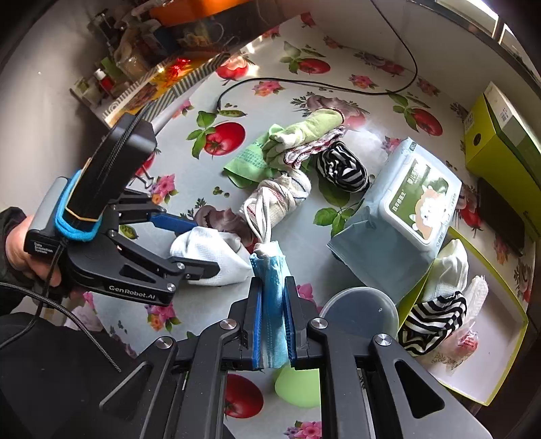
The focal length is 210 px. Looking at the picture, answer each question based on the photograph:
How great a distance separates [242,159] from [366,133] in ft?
0.602

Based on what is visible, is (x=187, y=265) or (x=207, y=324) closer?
(x=187, y=265)

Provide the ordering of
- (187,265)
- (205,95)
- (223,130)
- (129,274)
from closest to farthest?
(129,274) → (187,265) → (223,130) → (205,95)

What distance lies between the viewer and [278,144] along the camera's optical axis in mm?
202

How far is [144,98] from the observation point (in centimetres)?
39.1

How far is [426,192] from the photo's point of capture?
0.509 feet

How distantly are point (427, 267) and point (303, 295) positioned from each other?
5.13 inches

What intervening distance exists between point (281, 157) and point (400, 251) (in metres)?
0.148

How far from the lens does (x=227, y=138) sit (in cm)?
29.0

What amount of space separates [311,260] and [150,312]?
22.2cm

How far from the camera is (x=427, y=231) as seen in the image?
0.145 meters

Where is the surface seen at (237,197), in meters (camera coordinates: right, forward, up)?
(-0.041, 0.257, 0.041)

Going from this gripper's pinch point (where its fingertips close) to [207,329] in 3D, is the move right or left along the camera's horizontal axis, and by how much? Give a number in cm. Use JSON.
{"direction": "left", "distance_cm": 2.7}

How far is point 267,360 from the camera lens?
110mm

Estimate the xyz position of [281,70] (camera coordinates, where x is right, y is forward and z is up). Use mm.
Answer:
(22, 328, 321)

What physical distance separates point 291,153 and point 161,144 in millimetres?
255

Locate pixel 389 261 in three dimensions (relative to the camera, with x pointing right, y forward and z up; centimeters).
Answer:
(10.9, 16.6, -2.9)

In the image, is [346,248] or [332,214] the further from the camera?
[332,214]

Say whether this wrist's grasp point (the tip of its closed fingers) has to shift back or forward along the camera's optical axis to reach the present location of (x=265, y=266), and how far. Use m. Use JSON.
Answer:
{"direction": "back", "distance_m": 0.022}

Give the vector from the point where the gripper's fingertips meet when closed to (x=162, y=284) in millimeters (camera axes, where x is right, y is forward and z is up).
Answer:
(-78, 3, -3)

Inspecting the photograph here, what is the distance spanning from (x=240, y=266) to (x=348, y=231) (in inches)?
4.42

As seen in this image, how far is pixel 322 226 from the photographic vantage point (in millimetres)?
230

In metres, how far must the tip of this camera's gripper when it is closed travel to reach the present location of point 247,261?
0.090

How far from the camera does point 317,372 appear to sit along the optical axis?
5.30 inches

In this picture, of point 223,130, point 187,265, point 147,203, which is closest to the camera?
point 187,265

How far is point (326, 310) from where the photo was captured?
150 millimetres
